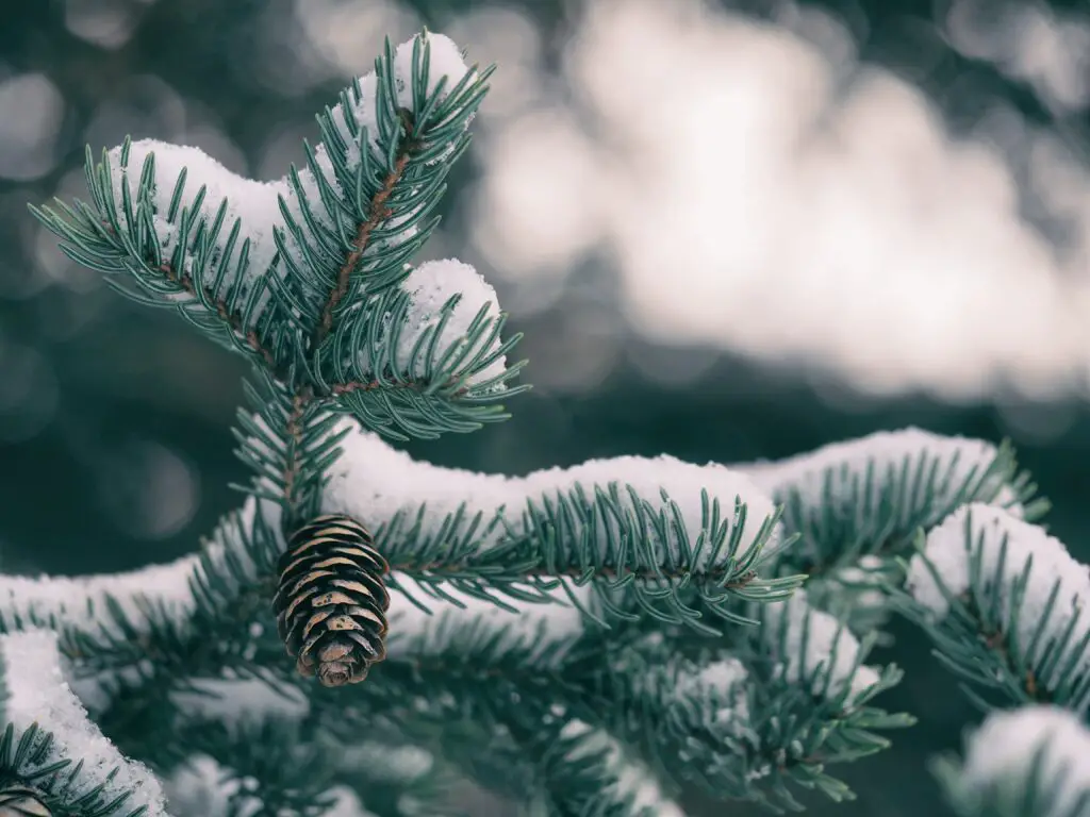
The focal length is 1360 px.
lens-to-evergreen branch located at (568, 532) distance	34.5 centimetres.
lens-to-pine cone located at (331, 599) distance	31.8 centimetres.
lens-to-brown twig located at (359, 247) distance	30.6 centimetres.
